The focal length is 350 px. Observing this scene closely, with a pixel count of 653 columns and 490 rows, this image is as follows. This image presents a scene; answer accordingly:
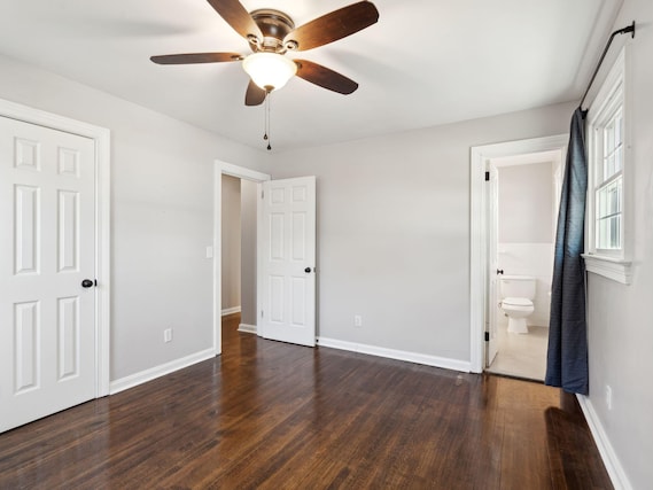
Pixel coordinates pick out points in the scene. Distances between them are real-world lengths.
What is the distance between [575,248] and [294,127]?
8.77 ft

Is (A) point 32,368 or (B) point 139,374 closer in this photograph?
(A) point 32,368

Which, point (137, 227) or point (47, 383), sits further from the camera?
point (137, 227)

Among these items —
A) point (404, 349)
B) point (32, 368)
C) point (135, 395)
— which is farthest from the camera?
point (404, 349)

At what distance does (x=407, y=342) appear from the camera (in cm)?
373

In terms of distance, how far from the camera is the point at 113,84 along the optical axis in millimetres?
2593

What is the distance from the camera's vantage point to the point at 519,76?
2558mm

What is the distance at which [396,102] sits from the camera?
3005mm

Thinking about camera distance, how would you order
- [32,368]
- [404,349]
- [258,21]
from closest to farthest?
1. [258,21]
2. [32,368]
3. [404,349]

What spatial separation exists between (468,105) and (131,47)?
2.62 meters

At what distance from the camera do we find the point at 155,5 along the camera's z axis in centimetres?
174

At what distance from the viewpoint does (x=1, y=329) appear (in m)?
2.16

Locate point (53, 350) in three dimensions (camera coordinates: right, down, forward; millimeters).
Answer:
(-1969, 761, 2421)

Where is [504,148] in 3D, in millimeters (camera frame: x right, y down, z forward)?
(1638, -891, 3291)

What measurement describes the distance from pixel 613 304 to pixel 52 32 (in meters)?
3.54

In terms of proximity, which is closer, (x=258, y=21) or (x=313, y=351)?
(x=258, y=21)

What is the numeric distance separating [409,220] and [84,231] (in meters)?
2.97

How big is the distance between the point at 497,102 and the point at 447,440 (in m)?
2.66

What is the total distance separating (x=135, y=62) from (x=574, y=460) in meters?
3.67

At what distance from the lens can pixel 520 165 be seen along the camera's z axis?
5.52 meters

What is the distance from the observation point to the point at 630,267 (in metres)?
1.69

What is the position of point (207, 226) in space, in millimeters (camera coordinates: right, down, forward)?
(-1276, -194, 3652)

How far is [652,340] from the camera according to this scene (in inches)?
57.3
